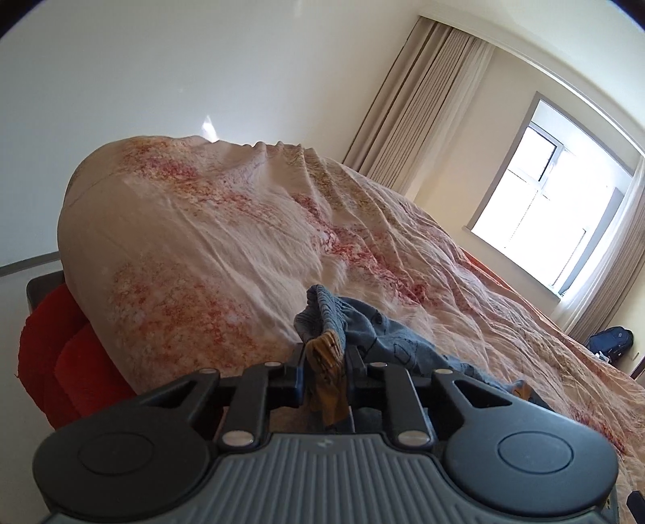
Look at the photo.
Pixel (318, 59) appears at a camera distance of 153.5 cm.
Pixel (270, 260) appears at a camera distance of 26.6 cm.
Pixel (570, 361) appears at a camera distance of 45.5 cm.
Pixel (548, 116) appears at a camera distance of 212.7 cm.
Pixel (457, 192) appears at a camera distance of 255.1 cm.
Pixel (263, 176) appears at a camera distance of 42.5 cm.
